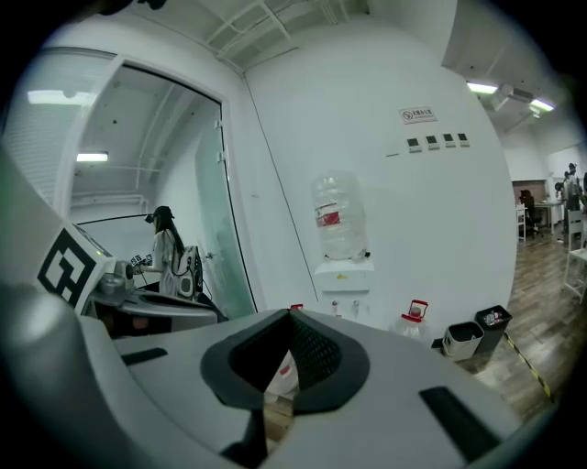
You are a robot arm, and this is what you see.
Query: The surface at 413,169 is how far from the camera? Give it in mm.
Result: 636 millimeters
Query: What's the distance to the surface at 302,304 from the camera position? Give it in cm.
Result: 105.6 centimeters
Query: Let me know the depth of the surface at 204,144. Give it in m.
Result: 1.168 meters
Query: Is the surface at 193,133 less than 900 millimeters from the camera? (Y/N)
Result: N
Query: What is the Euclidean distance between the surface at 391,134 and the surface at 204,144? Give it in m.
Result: 1.684 meters
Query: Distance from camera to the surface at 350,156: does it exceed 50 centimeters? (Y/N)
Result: Y
